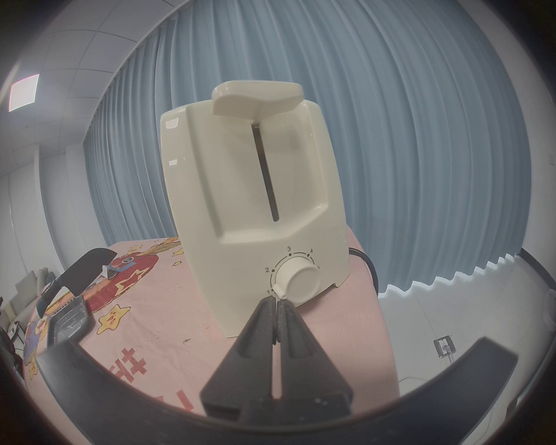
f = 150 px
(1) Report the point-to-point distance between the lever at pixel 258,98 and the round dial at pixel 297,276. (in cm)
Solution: About 9.5 centimetres
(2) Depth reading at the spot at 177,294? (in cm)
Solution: About 15.7 centimetres
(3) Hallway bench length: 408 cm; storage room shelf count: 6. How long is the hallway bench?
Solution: The hallway bench is 408 cm long.
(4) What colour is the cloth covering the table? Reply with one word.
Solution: Pink
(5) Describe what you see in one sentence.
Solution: A cream-coloured appliance with a lever and a numbered dial stands on a pink patterned cloth in front of a pleated curtain, with a dark gripper in the foreground.
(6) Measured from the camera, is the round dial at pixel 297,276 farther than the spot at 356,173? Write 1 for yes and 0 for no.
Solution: 0
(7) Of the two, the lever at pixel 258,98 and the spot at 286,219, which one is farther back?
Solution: The spot at 286,219
